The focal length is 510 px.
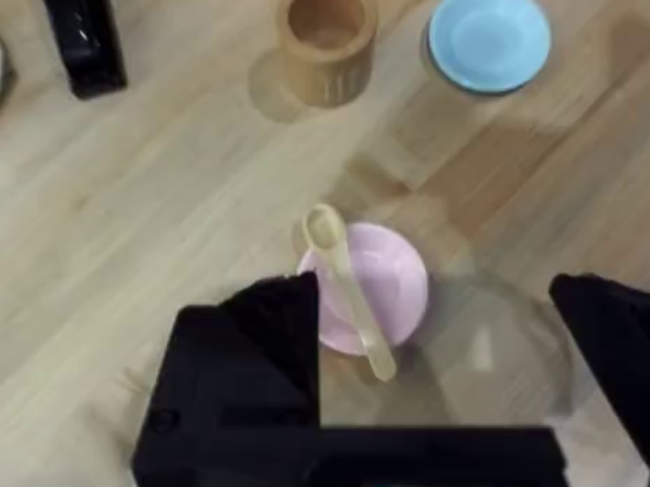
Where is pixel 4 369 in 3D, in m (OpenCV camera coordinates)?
(-0.193, 0.076, 0.305)

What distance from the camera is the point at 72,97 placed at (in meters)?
0.345

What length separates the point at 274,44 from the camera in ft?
1.162

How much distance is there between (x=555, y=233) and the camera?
32.3 cm

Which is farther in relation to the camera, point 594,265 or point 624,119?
point 624,119

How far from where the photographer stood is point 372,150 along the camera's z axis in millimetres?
337

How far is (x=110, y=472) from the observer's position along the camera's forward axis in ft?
0.959

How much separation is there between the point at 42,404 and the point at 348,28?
298 millimetres

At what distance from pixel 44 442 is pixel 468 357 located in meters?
0.255

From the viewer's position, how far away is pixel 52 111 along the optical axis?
0.343m

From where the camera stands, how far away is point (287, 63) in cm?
31.3

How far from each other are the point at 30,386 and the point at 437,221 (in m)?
0.268

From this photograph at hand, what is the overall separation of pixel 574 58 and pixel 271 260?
24.7 centimetres

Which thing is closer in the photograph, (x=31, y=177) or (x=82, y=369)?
(x=82, y=369)

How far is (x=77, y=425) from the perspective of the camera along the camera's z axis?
298mm

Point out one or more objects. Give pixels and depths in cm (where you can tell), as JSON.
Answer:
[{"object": "cup", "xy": [327, 42]}, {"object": "pink plate", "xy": [398, 277], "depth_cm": 31.1}]

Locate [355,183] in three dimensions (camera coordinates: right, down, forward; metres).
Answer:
(0.020, -0.039, 0.332)

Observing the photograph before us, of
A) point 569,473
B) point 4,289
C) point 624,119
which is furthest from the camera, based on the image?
point 624,119
